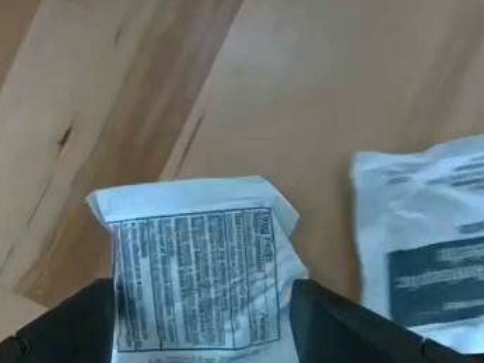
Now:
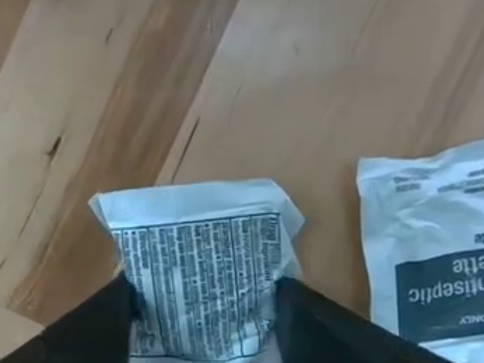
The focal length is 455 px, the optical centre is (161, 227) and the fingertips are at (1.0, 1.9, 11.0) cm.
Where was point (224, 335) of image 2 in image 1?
[217, 324]
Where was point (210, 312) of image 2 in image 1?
[204, 299]
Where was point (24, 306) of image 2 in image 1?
[32, 290]
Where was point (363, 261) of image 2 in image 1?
[356, 250]
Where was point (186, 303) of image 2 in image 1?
[182, 290]
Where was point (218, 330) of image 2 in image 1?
[212, 318]
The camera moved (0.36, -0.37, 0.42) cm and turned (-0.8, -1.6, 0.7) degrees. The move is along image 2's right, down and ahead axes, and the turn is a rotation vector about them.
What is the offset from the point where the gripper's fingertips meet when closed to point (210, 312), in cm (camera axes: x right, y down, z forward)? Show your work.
In image 1: (204, 299)
Lens distortion: small
Without the rotation = (204, 299) rotated by (0.8, 1.6, -0.7) degrees = (218, 292)
Shift in y = 292 - 312 = -20 px
Pixels from centre = 292 - 227 = 65 px
Depth = (focal length × move down - pixels from centre × move ahead) / shift = (455 × (-0.37) - 65 × 0.42) / (-20) = (-168.35 - 27.3) / (-20) = -195.65 / (-20) = 9.8 cm
Right of the camera = (x - centre x) × depth / focal length = (210 - 161) × 9.8 / 455 = 1.1 cm
Down from the camera = (y - centre y) × depth / focal length = (312 - 227) × 9.8 / 455 = 1.8 cm
Offset = (right, down, depth) - fingertips = (1.1, 1.8, 9.8) - (1.0, 1.9, 11.0) = (0.1, -0.1, -1.2) cm
Between the fingers? yes
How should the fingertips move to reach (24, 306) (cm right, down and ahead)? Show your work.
In image 1: (32, 290)
Lens distortion: small
Without the rotation = (32, 290) rotated by (0.8, 1.6, -0.7) degrees = (47, 285)
Shift in x = 47 - 24 = 23 px
Pixels from centre = 47 - 161 = -114 px
Depth = (focal length × move right - pixels from centre × move ahead) / shift = (455 × 0.36 - (-114) × 0.42) / 23 = (163.8 - (-47.88)) / 23 = 211.68 / 23 = 9.2 cm
Right of the camera = (x - centre x) × depth / focal length = (24 - 161) × 9.2 / 455 = -2.8 cm
Down from the camera = (y - centre y) × depth / focal length = (306 - 227) × 9.2 / 455 = 1.6 cm
Offset = (right, down, depth) - fingertips = (-2.8, 1.6, 9.2) - (1.0, 1.9, 11.0) = (-3.8, -0.3, -1.8) cm
Between the fingers? maybe
